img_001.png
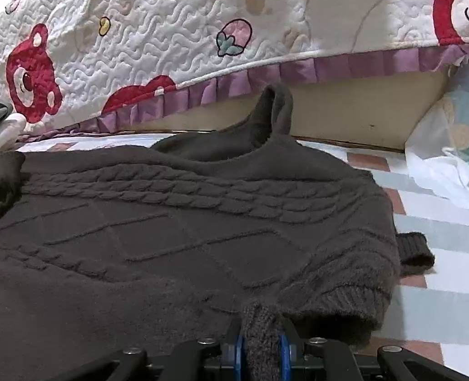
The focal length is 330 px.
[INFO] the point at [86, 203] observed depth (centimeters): 39.9
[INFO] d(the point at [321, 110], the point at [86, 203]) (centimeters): 41.1
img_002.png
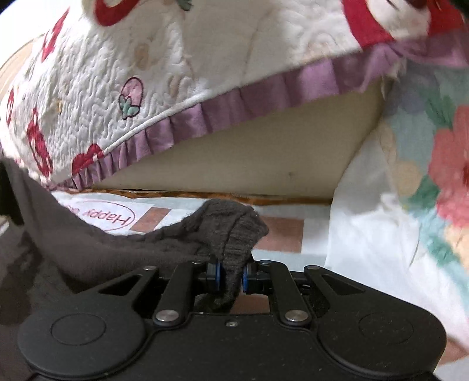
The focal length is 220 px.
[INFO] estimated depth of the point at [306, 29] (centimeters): 17.7
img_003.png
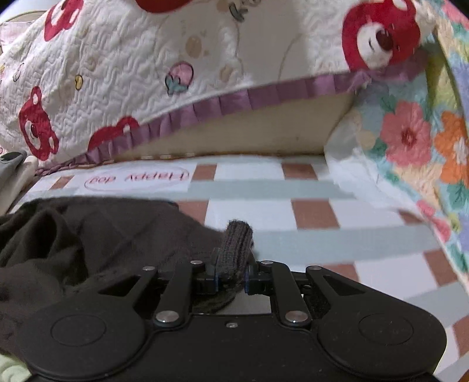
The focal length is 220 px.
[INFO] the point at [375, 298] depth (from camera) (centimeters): 6.0
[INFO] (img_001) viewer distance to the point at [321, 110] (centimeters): 58.2
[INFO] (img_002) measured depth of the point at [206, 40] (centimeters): 23.0
